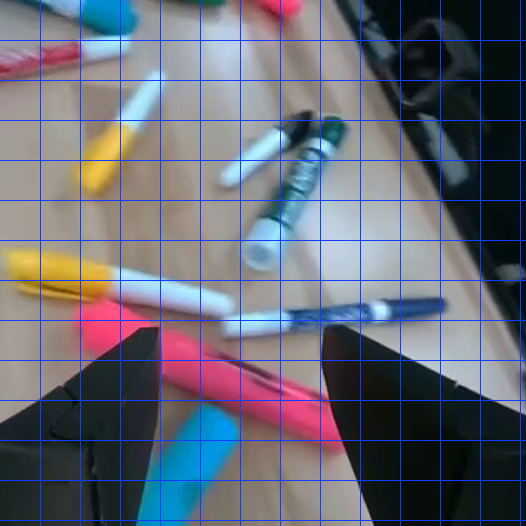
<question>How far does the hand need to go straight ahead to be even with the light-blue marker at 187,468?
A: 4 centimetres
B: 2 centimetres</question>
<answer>B</answer>
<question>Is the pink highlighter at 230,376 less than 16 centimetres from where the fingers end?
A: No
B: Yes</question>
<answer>B</answer>
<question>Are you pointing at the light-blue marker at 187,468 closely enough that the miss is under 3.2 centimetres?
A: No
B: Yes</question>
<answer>A</answer>
